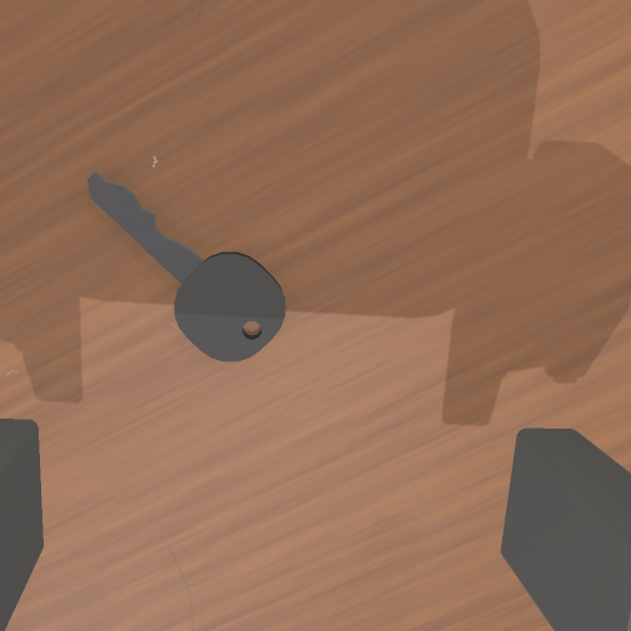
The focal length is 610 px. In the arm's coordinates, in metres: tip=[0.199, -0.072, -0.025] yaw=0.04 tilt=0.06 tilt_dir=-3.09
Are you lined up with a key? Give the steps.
Key: pixel (205, 284)
Spot straight below the gripper: (273, 403)
Error right in the image ~ -0.015 m
Error up in the image ~ 0.027 m
Image right, in the arm's axes = (cos(yaw), sin(yaw)) = (cos(0.04), sin(0.04)) = (0.999, 0.040)
Image up, in the arm's axes = (-sin(yaw), cos(yaw)) = (-0.040, 0.999)
Move = error right * image right + error up * image up = -0.015 * (0.999, 0.040) + 0.027 * (-0.040, 0.999) = (-0.016, 0.026) m
New position = tip + move = (0.199, -0.072) + (-0.016, 0.026) = (0.183, -0.046) m
Distance to move = sqrt((-0.016)**2 + 0.026**2) = 0.031 m
Lined up (within 0.02 m)? 0.031 >= 0.02, so no
